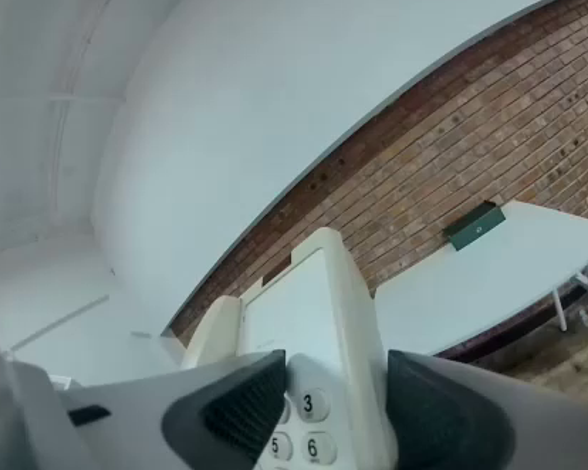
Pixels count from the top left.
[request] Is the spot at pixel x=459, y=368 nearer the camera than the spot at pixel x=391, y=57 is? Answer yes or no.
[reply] yes
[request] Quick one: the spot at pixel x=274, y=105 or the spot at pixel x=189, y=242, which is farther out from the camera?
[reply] the spot at pixel x=189, y=242
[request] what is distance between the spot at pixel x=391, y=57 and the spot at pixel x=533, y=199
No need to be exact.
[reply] 35 inches
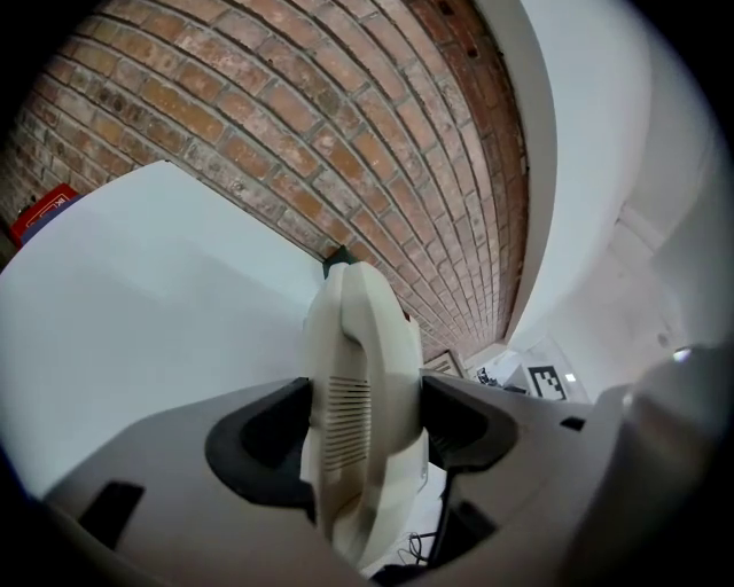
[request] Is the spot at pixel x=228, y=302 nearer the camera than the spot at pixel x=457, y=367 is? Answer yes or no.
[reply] yes
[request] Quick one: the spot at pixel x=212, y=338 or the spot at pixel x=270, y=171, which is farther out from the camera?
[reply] the spot at pixel x=270, y=171
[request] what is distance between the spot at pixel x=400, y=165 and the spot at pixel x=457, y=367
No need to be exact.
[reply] 66 inches
